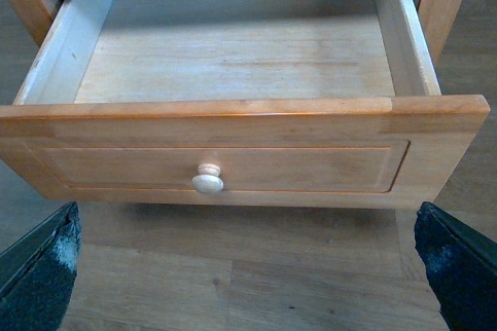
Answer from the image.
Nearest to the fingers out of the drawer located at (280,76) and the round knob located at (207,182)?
The round knob
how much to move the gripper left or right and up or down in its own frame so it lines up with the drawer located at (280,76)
2.6 inches to the right, then 4.1 inches down
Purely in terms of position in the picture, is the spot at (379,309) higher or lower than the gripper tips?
Lower
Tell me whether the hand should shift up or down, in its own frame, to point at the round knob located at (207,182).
Down
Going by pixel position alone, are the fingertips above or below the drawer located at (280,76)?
Below
